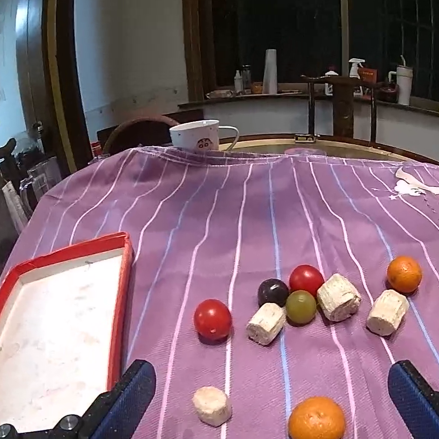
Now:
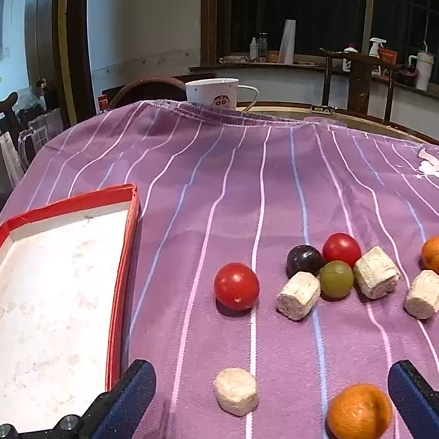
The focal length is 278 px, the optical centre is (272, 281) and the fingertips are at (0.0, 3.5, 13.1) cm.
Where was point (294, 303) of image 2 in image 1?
[260, 330]
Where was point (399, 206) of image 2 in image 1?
[370, 231]
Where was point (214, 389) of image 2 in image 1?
[193, 404]
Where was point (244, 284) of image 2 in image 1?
[217, 317]
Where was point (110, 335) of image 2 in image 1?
[110, 365]
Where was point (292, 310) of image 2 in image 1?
[260, 336]
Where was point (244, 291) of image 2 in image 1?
[218, 323]
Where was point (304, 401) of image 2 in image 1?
[270, 414]
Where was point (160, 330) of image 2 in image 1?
[151, 359]
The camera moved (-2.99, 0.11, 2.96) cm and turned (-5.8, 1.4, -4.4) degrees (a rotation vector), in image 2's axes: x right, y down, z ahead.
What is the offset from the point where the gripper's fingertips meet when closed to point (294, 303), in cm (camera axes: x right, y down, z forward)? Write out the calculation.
Same point in image 1: (260, 330)
Lens distortion: small
With the camera's turn undone = (260, 330) rotated by (5.8, -1.4, 4.4) degrees = (251, 300)
Shift in x = 251 - 294 = -43 px
Pixels from centre = 251 - 272 = -21 px
Depth = (focal length * move right - pixels from centre * move ahead) / shift = (278 * (-2.99) - (-21) * 2.96) / (-43) = (-831.22 - (-62.16)) / (-43) = -769.06 / (-43) = 17.9 cm
Right of the camera = (x - centre x) * depth / focal length = (294 - 272) * 17.9 / 278 = 1.4 cm
Down from the camera = (y - centre y) * depth / focal length = (303 - 281) * 17.9 / 278 = 1.4 cm
Offset = (right, down, depth) - fingertips = (1.4, 1.4, 17.9) - (0.0, 3.5, 13.1) = (1.4, -2.1, 4.8) cm
Between the fingers? no
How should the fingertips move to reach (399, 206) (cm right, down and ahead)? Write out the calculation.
Same point in image 1: (370, 231)
Lens distortion: too large to triangulate
Depth by eye: about 27.6 cm
Right of the camera: about 14.1 cm
Down from the camera: about -8.3 cm
Offset = (right, down, depth) - fingertips = (14.1, -8.3, 27.6) - (0.0, 3.5, 13.1) = (14.1, -11.8, 14.5) cm
Between the fingers? no
